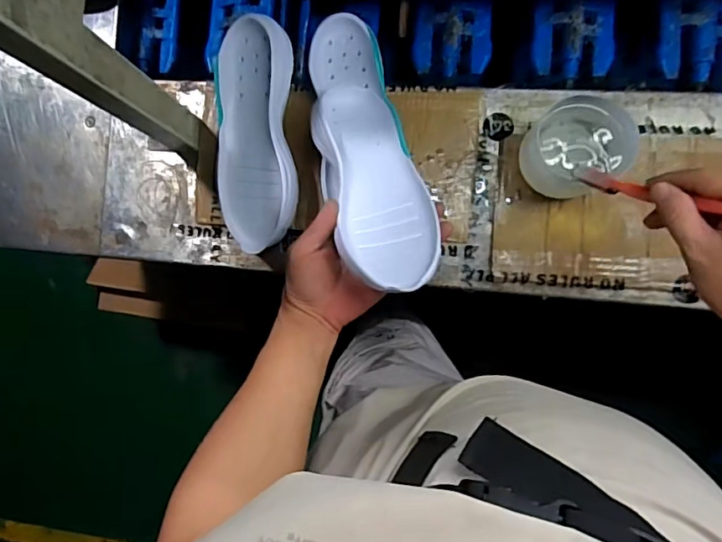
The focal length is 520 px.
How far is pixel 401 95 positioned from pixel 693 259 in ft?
1.18

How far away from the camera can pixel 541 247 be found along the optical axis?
0.61m

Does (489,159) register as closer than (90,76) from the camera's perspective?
No

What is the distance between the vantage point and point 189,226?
2.117 ft

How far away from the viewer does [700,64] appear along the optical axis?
2.082 feet

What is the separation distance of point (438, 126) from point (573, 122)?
0.467 feet

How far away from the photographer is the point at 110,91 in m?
0.44

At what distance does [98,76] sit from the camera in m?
0.42

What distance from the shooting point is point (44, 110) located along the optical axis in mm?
662

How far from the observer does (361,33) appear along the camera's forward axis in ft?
1.97

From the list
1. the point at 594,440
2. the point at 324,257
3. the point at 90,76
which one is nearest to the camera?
the point at 594,440

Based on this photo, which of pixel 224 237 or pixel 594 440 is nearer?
pixel 594 440

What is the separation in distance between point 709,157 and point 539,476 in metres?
0.47

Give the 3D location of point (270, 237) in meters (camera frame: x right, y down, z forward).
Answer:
(-0.105, -0.039, 0.596)

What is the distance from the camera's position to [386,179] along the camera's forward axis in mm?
527

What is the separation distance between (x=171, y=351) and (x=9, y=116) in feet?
2.73

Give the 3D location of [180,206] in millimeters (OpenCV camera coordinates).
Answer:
(-231, -82, 649)

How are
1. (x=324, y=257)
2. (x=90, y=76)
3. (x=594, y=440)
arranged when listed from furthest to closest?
(x=324, y=257)
(x=90, y=76)
(x=594, y=440)

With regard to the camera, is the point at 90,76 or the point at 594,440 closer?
the point at 594,440

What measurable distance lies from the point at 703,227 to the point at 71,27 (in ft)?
1.57

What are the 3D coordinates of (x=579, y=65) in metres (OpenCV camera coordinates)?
(0.256, -0.244, 0.648)

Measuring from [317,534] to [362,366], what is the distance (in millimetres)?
446

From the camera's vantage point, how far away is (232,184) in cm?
60.2
